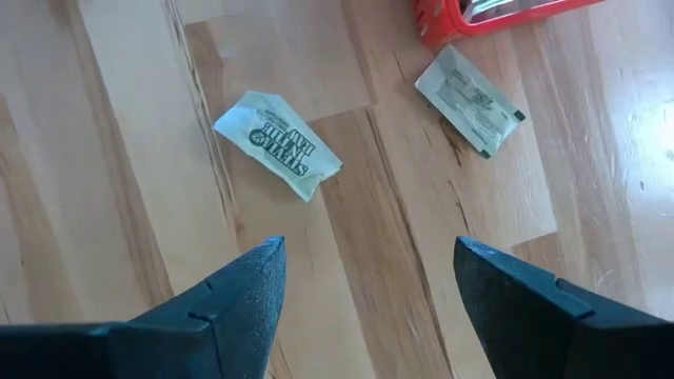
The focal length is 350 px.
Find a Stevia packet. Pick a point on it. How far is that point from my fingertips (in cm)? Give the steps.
Where the fingertips would meet: pixel (374, 250), depth ≈ 10.9 cm
Stevia packet: pixel (280, 142), depth ≈ 17.2 cm
Ahead = object depth - fingertip depth = 17.2 - 10.9 = 6.3 cm
Right of the fingertips ≈ -4.1 cm
Down from the fingertips ≈ -4.3 cm
Straight-line distance = sqrt(ahead^2 + right^2 + down^2) = sqrt(6.3^2 + (-4.1)^2 + (-4.3)^2) = 8.7 cm
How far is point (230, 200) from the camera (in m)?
0.176
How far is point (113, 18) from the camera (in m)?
0.165
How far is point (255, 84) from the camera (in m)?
0.176
